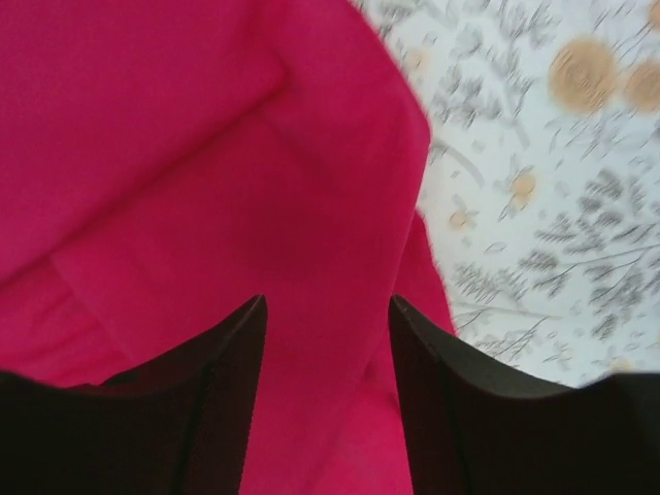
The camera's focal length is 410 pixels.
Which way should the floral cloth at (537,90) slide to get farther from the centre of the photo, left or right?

right

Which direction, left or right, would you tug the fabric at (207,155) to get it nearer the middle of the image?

right

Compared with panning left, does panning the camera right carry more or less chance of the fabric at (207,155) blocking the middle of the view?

less

